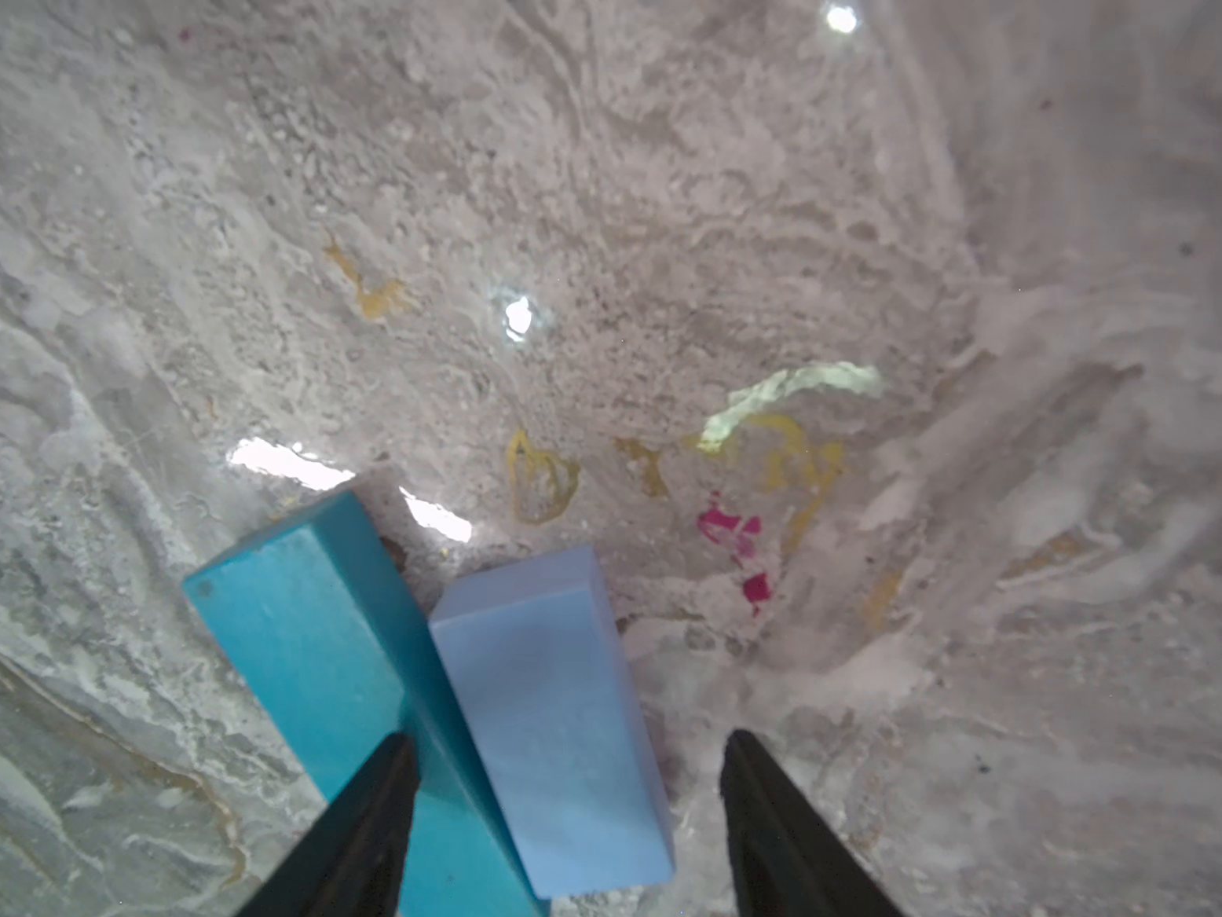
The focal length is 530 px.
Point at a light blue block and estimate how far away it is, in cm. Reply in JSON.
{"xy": [523, 623], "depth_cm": 8.8}
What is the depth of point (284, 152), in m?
0.08
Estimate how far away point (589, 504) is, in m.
0.10
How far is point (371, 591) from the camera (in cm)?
9.4
